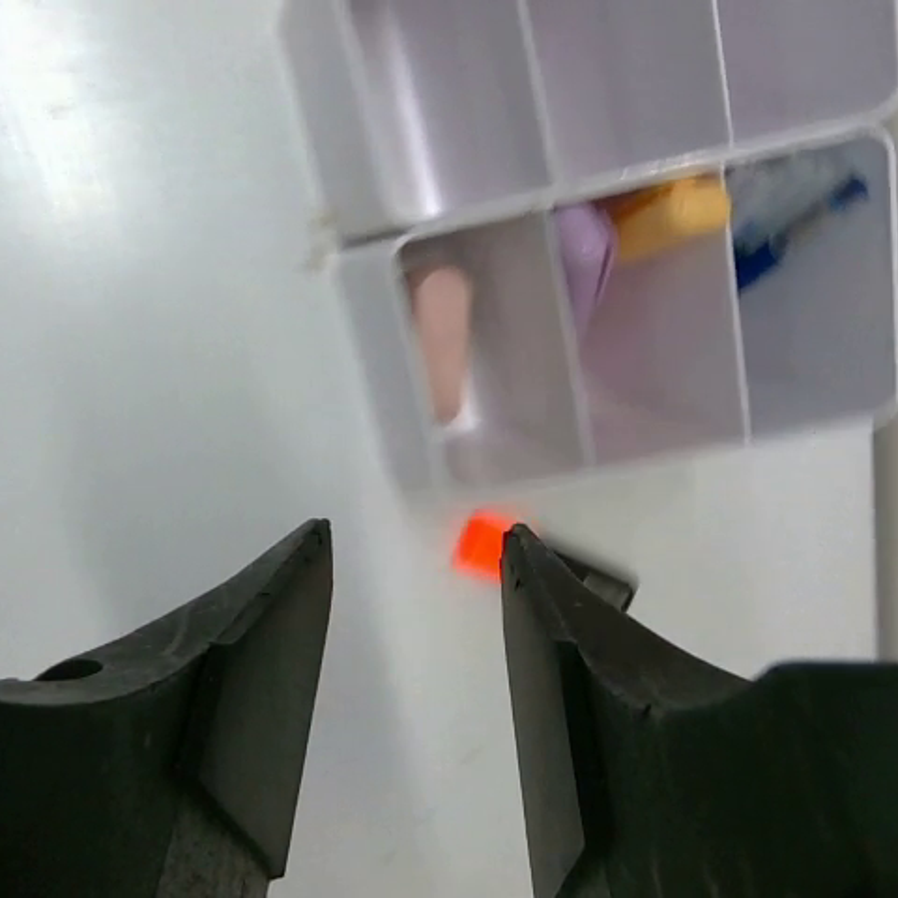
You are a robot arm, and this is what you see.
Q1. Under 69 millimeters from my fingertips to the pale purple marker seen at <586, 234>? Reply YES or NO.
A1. NO

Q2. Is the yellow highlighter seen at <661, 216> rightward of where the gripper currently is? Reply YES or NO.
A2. YES

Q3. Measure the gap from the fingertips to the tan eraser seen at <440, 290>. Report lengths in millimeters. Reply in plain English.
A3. My estimate: 140 millimeters.

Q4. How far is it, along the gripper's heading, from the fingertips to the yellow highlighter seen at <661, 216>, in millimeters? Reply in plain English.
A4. Roughly 115 millimeters.

